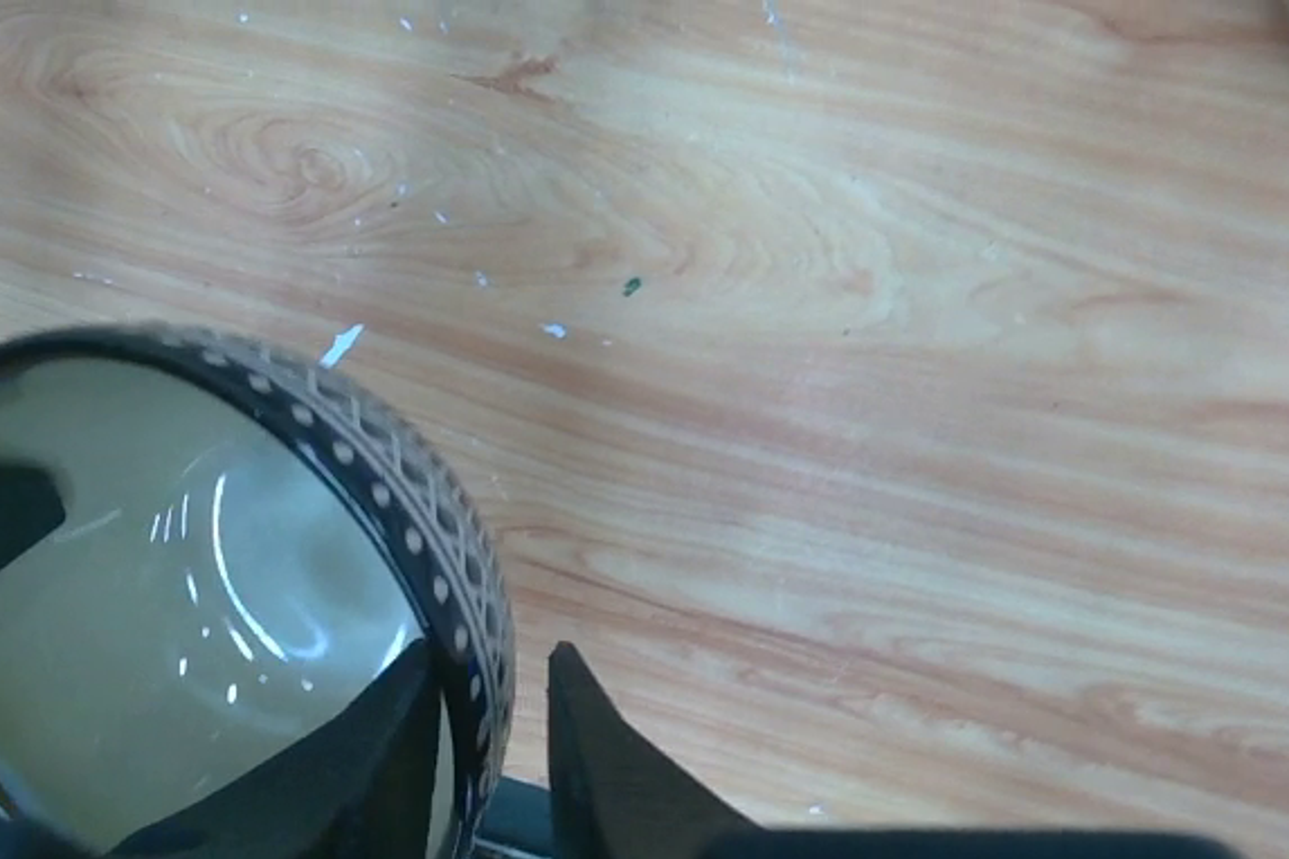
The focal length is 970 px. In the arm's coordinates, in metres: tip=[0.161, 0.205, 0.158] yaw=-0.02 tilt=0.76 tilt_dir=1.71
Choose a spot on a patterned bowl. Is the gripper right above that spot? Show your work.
Patterned bowl: pixel (264, 549)
Spot straight below the gripper: (492, 660)
Gap right in the picture ≈ -0.048 m
Gap up in the picture ≈ 0.013 m
Picture right, in the arm's axes = (cos(yaw), sin(yaw)) = (cos(-0.02), sin(-0.02)) = (1.000, -0.020)
Picture up, in the arm's axes = (-sin(yaw), cos(yaw)) = (0.020, 1.000)
Move = gap right × picture right + gap up × picture up = -0.048 × (1.000, -0.020) + 0.013 × (0.020, 1.000) = (-0.048, 0.014) m
New position = tip + move = (0.161, 0.205) + (-0.048, 0.014) = (0.113, 0.219) m
Length of the move = √((-0.048)² + 0.014²) = 0.050 m
Lined up (within 0.02 m)? 0.050 ≥ 0.02, so no
